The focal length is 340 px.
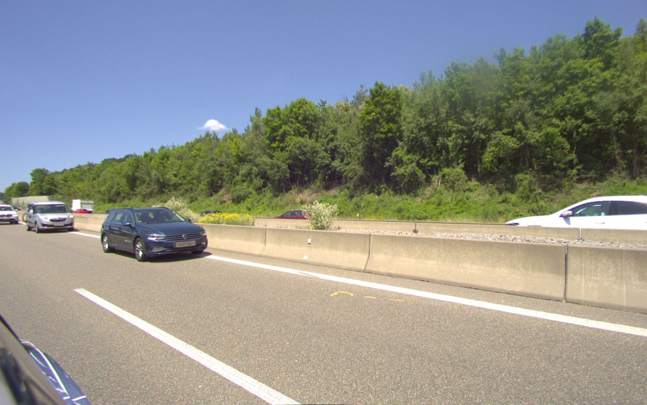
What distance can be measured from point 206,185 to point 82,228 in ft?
154

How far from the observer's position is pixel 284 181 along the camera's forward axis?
5328 centimetres

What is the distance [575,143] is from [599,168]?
9.29 ft

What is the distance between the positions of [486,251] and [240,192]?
2115 inches

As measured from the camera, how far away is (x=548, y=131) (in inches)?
1080

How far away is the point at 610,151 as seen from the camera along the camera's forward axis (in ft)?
92.5

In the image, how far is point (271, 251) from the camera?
366 inches

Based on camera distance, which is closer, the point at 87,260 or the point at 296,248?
the point at 296,248

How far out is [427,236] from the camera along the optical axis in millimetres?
7673

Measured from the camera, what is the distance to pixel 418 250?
21.7 ft

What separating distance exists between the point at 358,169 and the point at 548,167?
1944 cm

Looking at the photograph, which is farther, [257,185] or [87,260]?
[257,185]

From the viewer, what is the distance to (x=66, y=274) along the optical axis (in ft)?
24.2

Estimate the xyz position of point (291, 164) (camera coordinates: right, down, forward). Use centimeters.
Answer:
(-404, -542, 5104)

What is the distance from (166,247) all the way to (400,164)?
107 feet

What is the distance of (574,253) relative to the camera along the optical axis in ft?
16.3

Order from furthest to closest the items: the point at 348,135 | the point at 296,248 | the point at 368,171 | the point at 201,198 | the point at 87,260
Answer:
the point at 201,198, the point at 348,135, the point at 368,171, the point at 87,260, the point at 296,248

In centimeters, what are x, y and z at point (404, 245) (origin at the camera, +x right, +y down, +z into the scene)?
(174, 88, 680)

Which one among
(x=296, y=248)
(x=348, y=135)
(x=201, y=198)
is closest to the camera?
(x=296, y=248)

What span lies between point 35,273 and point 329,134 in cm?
4093

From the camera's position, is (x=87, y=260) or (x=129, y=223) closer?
(x=87, y=260)

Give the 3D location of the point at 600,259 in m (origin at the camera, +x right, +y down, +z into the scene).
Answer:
(4.03, 0.81, 4.80)

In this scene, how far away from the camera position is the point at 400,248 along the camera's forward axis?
6.85 meters
